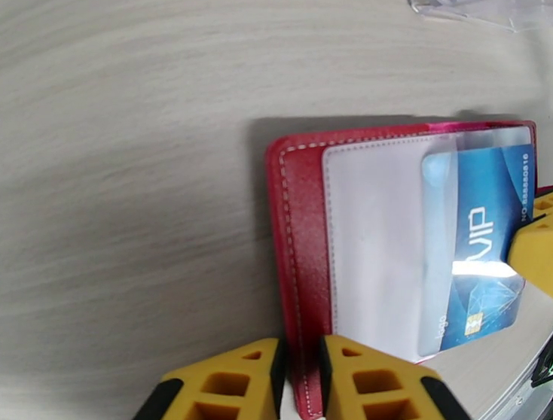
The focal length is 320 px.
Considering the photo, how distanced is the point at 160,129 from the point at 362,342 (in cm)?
8.7

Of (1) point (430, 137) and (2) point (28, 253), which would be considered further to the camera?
(1) point (430, 137)

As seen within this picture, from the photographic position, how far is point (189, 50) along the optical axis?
0.227ft

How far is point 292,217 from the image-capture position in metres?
0.080

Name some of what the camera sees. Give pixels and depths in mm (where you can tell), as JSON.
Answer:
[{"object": "worktop", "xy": [130, 128], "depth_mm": 68}, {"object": "blue card", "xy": [479, 232], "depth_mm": 95}, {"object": "clear pocket", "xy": [371, 240]}, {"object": "red wallet", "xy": [300, 225], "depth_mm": 81}]

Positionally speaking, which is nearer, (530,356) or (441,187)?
(441,187)

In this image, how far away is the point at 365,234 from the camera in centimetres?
8.7

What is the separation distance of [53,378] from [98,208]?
0.192ft

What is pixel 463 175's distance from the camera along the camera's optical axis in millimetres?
90

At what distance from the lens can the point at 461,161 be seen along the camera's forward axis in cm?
8.9

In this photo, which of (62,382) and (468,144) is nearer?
(62,382)

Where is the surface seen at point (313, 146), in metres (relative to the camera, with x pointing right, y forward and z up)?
(0.009, 0.079, 0.016)

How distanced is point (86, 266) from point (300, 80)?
0.247 feet

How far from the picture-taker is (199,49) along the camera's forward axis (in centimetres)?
7.0

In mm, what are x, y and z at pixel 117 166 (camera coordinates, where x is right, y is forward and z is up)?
(-38, 68, 10)

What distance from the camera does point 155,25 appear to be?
0.065 meters

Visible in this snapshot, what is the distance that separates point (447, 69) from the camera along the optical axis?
10.2 centimetres

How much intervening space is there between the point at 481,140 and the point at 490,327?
82 mm
